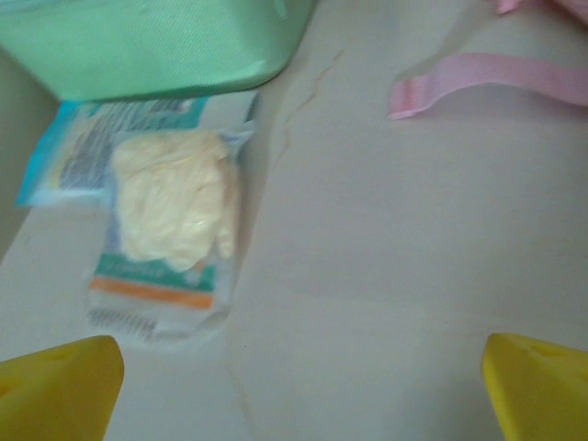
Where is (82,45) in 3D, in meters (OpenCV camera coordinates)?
(-0.136, -0.112, 0.229)

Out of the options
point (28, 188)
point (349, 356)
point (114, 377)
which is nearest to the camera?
point (114, 377)

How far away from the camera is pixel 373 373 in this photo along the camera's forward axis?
143 mm

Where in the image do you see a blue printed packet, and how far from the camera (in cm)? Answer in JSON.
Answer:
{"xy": [69, 156], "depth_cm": 25.6}

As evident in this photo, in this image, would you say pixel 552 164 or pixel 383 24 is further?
pixel 383 24

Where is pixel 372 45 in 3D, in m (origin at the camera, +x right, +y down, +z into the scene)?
(0.050, -0.113, 0.232)

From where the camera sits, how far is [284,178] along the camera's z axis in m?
0.201

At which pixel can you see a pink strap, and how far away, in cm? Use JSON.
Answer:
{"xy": [487, 77], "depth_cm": 17.3}

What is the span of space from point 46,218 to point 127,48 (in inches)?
4.96

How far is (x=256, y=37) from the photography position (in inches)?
8.53

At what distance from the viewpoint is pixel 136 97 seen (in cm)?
26.0

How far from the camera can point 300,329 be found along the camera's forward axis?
0.524 feet

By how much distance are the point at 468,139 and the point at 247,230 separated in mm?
121

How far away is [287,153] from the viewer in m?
0.209

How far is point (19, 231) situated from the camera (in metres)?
0.247

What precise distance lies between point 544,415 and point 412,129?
0.150 metres

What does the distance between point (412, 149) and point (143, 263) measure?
0.515 ft

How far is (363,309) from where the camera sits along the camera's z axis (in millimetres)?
156

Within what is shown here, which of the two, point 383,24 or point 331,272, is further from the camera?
point 383,24
